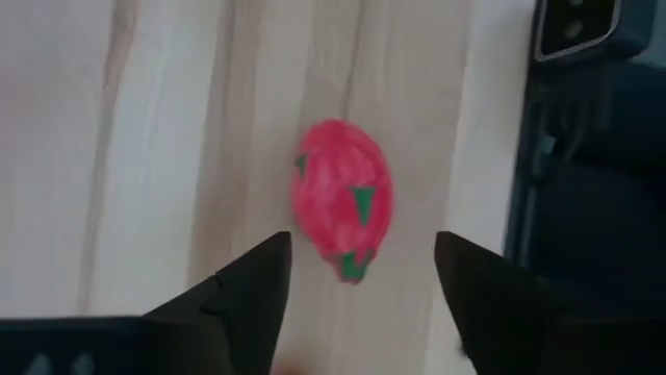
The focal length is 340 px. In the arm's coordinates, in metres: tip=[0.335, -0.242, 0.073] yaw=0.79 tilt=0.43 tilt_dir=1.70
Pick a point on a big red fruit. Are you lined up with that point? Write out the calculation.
Big red fruit: pixel (343, 203)
Spot straight below the gripper: (339, 235)
Error right in the picture ≈ 0.002 m
Error up in the picture ≈ 0.013 m
Picture right, in the arm's axes = (cos(yaw), sin(yaw)) = (cos(0.79), sin(0.79)) = (0.704, 0.710)
Picture up, in the arm's axes = (-sin(yaw), cos(yaw)) = (-0.710, 0.704)
Move = error right * picture right + error up * picture up = 0.002 * (0.704, 0.710) + 0.013 * (-0.710, 0.704) = (-0.008, 0.011) m
Target = tip + move = (0.335, -0.242) + (-0.008, 0.011) = (0.327, -0.231) m
Length of the move = sqrt((-0.008)^2 + 0.011^2) = 0.014 m
Lined up (within 0.02 m)? 0.014 < 0.02, so yes
